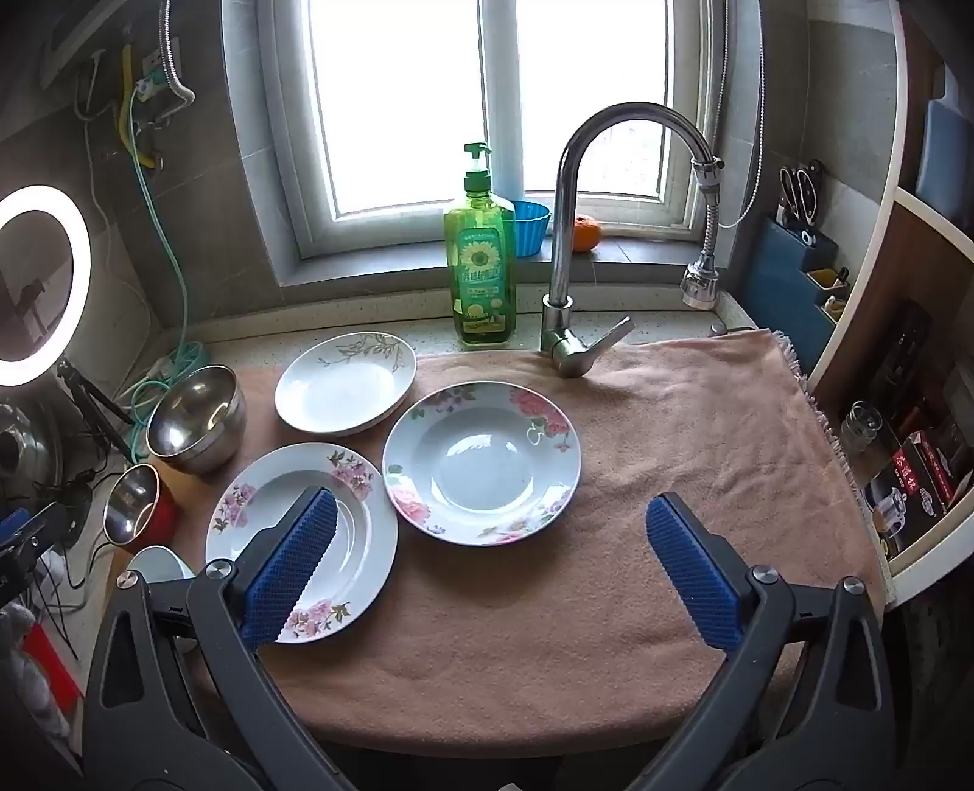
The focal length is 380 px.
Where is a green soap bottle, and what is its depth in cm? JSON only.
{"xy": [478, 223], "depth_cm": 42.9}
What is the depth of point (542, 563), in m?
0.29
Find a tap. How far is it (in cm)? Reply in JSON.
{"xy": [573, 358], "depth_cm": 42.4}
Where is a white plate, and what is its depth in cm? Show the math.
Pixel: (481, 462)
Edges: (383, 463), (580, 463)
Apparent size = 580 - 383 = 197 px
Real size ~ 17.8 cm
Depth = focal length * real size / apparent size = 380 * 17.8 / 197 = 34.3 cm
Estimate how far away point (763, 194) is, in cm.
44.2
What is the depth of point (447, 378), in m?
0.46
